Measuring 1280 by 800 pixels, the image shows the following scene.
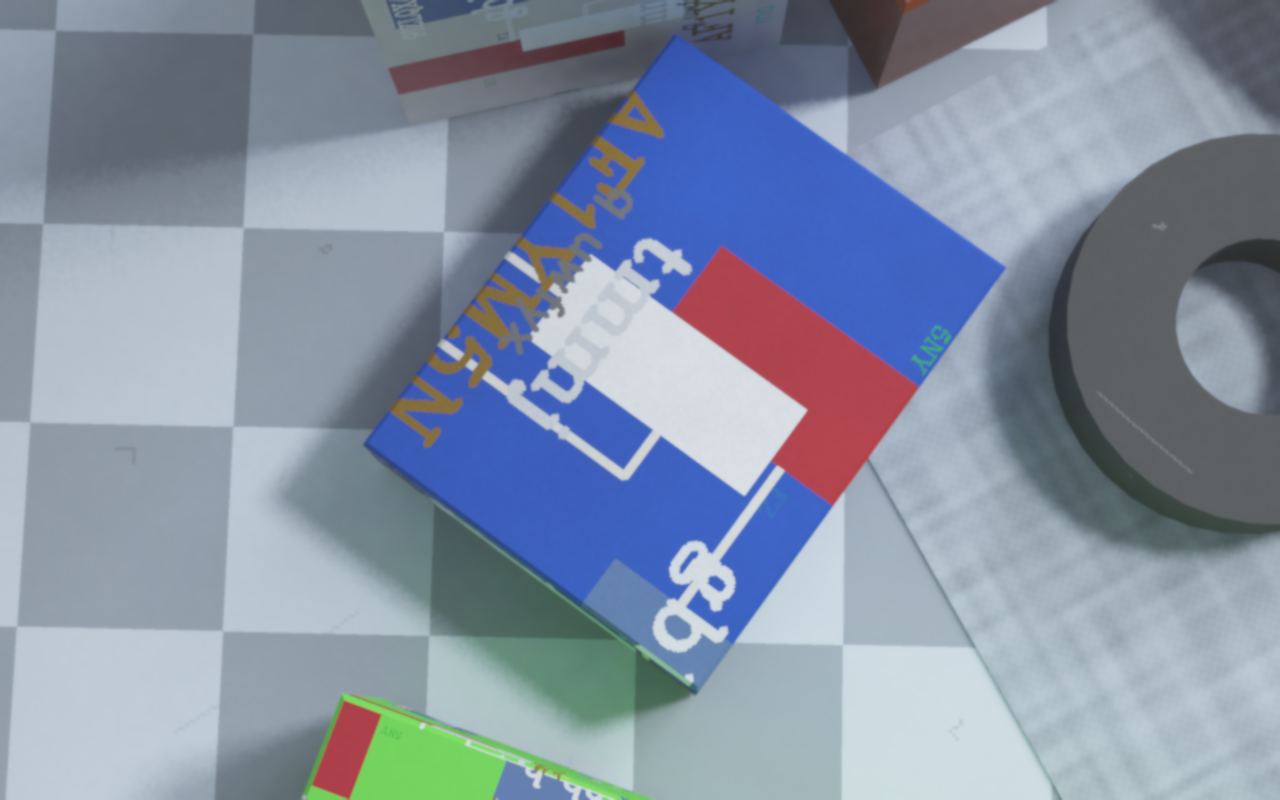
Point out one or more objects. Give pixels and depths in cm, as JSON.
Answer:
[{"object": "box", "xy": [684, 362], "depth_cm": 38.0}]

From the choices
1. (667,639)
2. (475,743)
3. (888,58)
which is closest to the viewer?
(475,743)

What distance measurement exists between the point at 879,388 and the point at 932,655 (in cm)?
5.5

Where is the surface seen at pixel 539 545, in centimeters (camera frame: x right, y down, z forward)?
(-1.7, 2.5, 37.5)

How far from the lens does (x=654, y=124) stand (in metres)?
0.386

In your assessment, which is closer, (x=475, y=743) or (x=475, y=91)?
(x=475, y=743)

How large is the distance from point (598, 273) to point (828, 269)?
0.040 metres

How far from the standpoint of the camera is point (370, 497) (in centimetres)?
40.7

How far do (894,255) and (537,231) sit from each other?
6.2 centimetres

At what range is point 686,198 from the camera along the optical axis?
1.261 ft

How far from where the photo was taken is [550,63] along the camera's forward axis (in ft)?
1.306

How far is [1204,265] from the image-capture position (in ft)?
1.344

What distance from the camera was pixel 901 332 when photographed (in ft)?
1.248

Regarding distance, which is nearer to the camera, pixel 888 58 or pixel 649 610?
pixel 649 610

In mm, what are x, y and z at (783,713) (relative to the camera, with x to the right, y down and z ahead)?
(26, 57, 400)

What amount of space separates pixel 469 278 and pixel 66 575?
9.3 cm

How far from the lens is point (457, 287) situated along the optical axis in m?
0.413

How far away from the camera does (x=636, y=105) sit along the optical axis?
387mm
